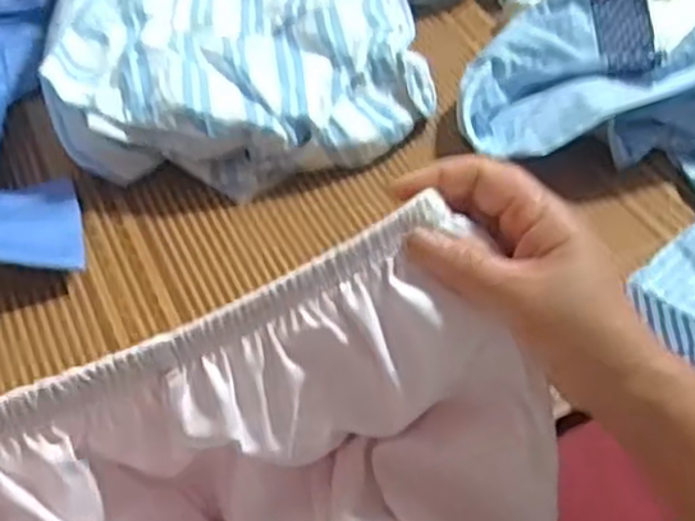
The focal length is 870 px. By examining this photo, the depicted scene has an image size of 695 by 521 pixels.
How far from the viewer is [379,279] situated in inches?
15.84

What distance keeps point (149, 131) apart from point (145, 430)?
0.295 m

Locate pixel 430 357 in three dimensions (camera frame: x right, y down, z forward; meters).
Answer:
(0.039, 0.045, 0.403)

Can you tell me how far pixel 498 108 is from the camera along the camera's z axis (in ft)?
2.194

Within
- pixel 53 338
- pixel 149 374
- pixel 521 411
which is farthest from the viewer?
pixel 53 338

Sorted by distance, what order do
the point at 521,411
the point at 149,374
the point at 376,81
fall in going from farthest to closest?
the point at 376,81, the point at 521,411, the point at 149,374

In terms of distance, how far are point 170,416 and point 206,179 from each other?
1.026 feet

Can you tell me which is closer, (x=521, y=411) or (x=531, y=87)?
(x=521, y=411)

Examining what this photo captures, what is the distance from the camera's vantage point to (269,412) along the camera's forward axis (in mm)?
401

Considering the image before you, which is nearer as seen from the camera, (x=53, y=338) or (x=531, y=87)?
(x=53, y=338)

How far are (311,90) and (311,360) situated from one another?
302 mm

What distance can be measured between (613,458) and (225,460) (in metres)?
0.206

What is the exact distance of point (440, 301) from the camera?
1.297 feet

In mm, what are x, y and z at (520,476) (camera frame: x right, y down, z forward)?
(85, 106, 421)

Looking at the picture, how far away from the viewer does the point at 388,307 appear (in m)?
0.404

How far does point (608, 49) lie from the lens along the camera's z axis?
70.3 cm

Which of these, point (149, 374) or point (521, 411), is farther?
point (521, 411)

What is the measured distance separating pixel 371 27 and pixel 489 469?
406mm

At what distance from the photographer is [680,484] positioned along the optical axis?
38.0 centimetres

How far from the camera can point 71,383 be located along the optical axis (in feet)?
1.170

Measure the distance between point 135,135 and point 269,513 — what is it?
0.303m

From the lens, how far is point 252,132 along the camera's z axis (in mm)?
622

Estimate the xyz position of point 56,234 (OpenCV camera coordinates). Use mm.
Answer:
(-192, -18, 631)
